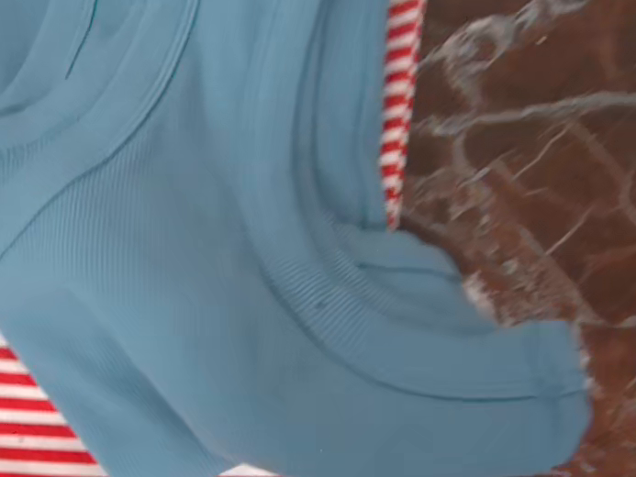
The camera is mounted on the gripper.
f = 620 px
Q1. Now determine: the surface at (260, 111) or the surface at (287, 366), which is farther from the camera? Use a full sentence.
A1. Comparing the surface at (287, 366) and the surface at (260, 111), the more distant object is the surface at (260, 111).

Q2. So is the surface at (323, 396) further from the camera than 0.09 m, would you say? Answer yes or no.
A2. yes

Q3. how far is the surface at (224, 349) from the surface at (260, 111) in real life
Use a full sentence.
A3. The distance from the surface at (260, 111) to the surface at (224, 349) is 0.097 m.

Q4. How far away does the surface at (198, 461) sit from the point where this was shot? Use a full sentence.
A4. The surface at (198, 461) is at a depth of 0.206 m.

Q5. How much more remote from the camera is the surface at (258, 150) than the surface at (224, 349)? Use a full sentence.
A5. Measured from the camera, the surface at (258, 150) sits behind the surface at (224, 349) by 0.055 m.

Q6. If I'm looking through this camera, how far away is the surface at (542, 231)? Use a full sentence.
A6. The surface at (542, 231) is at a depth of 0.294 m.

